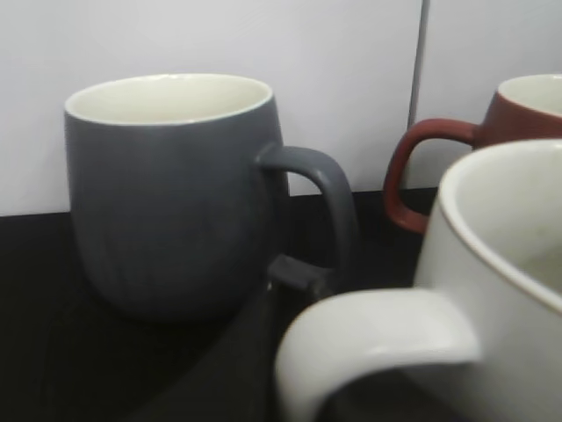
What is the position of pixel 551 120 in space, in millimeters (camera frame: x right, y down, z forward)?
(87, -25, 141)

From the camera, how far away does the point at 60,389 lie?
0.459ft

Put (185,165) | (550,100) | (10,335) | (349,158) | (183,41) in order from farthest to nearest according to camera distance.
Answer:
(349,158) > (183,41) > (550,100) > (10,335) > (185,165)

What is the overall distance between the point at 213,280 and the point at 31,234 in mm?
127

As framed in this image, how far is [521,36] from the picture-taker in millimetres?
242

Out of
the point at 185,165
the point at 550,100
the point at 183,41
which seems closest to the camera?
the point at 185,165

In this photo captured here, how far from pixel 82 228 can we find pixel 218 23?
123mm

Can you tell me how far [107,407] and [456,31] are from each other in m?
0.24

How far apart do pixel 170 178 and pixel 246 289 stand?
52 millimetres

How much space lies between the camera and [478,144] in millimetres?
173

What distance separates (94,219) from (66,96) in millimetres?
105

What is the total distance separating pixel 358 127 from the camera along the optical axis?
0.25 m

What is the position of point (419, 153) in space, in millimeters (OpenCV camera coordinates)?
(83, -26, 261)

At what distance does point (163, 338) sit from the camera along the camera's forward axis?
0.16 meters

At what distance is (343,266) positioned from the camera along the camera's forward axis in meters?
0.15

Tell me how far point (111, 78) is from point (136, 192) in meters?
0.11

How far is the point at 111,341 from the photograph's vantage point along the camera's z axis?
15.8 cm

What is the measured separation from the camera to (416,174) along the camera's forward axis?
0.872 feet

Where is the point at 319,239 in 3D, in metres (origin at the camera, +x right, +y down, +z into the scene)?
(0.019, 0.021, 0.215)

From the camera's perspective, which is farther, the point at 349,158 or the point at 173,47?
the point at 349,158

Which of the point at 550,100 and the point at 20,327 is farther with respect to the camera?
the point at 550,100

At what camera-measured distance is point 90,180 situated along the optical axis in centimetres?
14.7

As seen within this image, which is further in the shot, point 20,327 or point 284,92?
point 284,92
